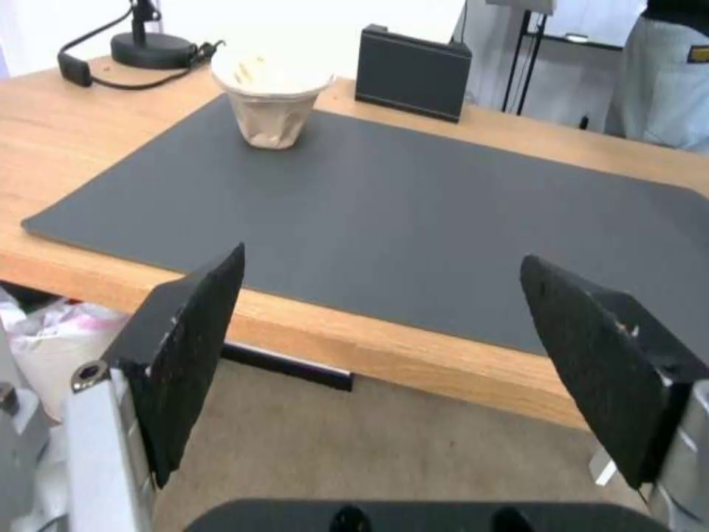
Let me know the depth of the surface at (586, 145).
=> Around 26.7 inches
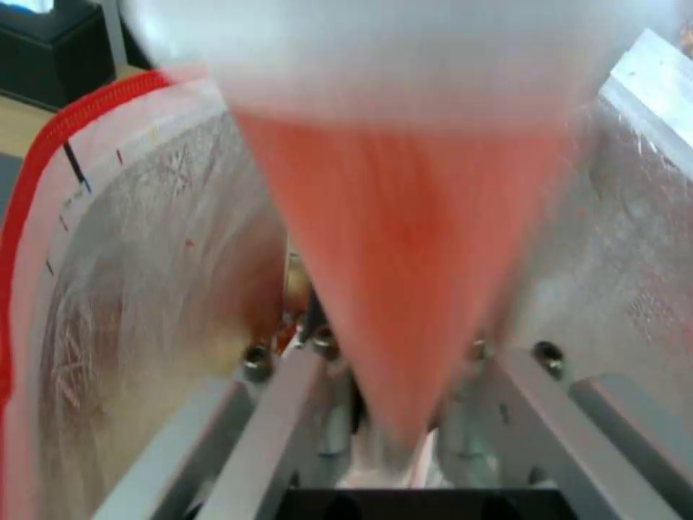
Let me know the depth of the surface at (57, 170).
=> Around 5.3 inches
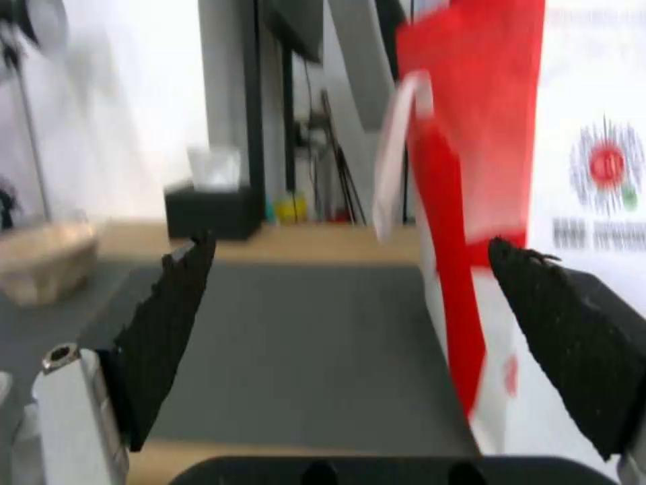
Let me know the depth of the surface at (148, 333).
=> Around 3.1 inches
